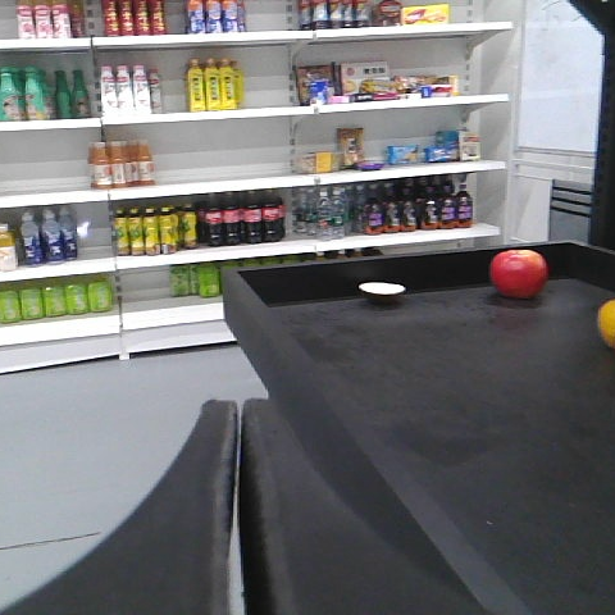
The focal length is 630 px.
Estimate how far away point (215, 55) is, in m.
2.86
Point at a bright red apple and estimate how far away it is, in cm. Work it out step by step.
Pixel: (518, 272)
Edges: (518, 250), (518, 297)
Apparent size = 297 - 250 = 47 px
True size ≈ 8.5 cm
Distance = focal length · true size / apparent size = 630 · 8.5 / 47 = 113.9 cm
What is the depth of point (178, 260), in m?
2.78
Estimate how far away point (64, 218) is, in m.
2.80
